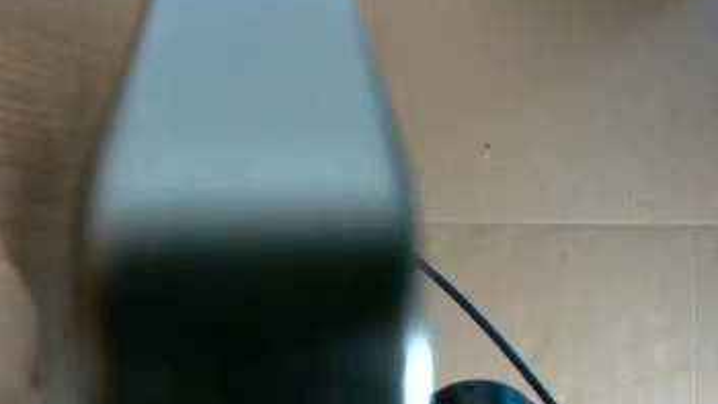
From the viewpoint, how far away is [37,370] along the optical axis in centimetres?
36.3

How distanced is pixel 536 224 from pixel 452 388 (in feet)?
2.491

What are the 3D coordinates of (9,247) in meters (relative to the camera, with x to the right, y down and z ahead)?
(-0.181, 0.024, 0.327)

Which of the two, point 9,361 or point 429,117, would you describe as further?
point 429,117

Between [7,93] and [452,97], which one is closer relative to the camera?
[7,93]

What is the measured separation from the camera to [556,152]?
1.080 meters

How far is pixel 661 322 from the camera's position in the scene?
1092mm

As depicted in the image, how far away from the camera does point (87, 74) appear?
421 millimetres

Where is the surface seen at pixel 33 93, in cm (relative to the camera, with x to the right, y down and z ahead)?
(-18.1, -6.0, 34.7)

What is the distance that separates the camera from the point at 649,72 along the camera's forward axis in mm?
1060

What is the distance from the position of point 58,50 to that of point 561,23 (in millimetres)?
864

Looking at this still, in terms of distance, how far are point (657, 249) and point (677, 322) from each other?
4.51 inches

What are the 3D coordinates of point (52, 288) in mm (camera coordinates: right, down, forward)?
(-181, 51, 377)

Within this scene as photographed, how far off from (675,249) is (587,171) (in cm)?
17.1

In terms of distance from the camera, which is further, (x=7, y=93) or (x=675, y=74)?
(x=675, y=74)

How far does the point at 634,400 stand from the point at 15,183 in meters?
1.023

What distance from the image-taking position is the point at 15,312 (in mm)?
334

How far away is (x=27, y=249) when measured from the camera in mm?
347

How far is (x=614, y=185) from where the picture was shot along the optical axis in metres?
1.079

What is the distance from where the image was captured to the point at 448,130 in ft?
3.574

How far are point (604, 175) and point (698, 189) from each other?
13.4cm
